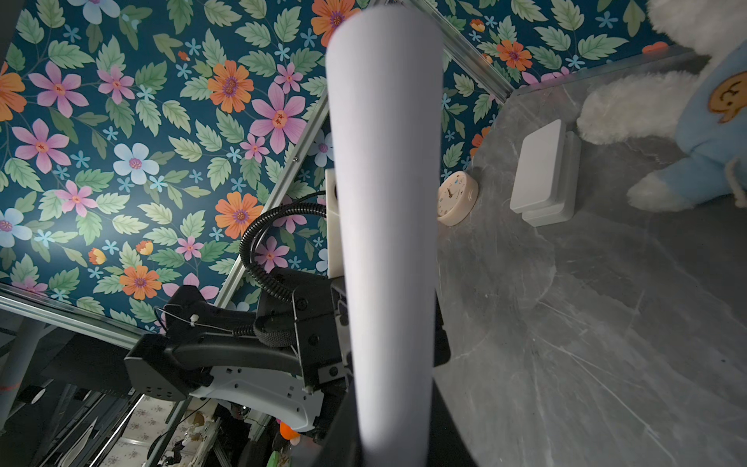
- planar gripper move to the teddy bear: Right by 0.27 metres, up by 0.07 metres
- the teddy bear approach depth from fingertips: 0.19 metres
